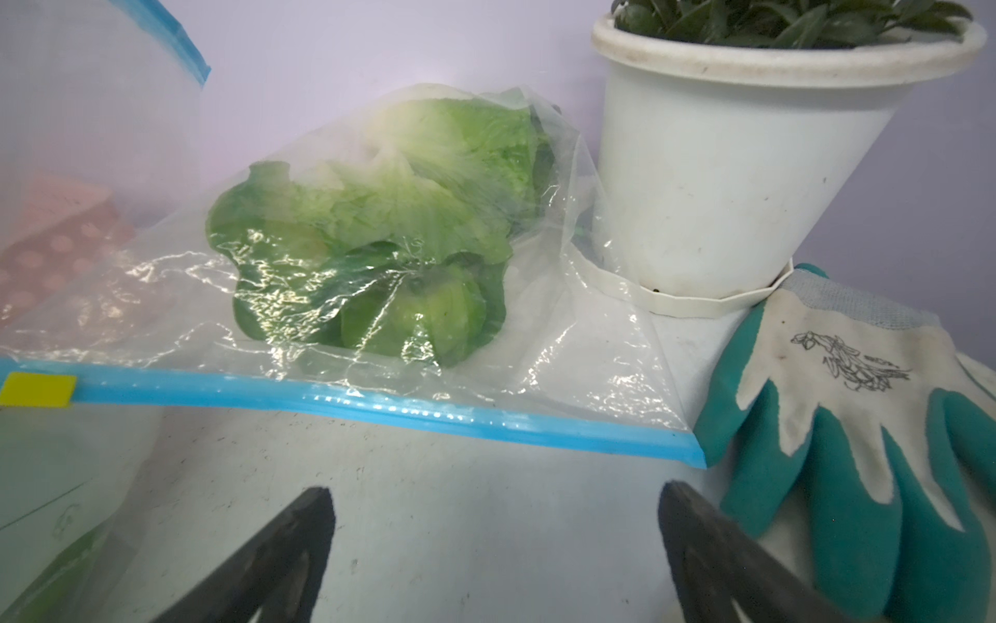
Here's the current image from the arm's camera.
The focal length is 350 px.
Question: Would the blue zip strip located at [105, 383] remain out ahead of the end effector after it moves 1 cm forward? Answer in JSON.
Answer: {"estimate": true}

Question: Gripper pointing at the blue zip strip located at [105, 383] with under 5 cm of offset from its axis? Answer in JSON.
Answer: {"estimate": false}

